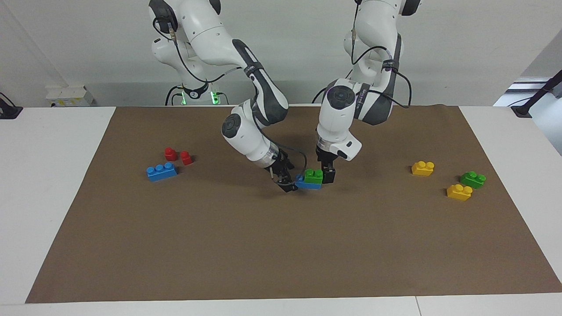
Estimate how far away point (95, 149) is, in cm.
107.7
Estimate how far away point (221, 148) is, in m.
1.104
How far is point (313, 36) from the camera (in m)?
1.653
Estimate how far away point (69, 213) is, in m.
0.921
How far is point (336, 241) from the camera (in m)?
0.885
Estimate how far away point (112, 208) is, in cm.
93.5
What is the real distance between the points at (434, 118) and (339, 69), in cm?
82.2
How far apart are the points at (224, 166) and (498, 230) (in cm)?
99.6
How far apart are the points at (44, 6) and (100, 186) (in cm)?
117.5
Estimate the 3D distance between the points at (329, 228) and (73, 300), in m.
0.784
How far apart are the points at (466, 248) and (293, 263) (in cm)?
56.7
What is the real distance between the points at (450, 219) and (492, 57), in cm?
152.9
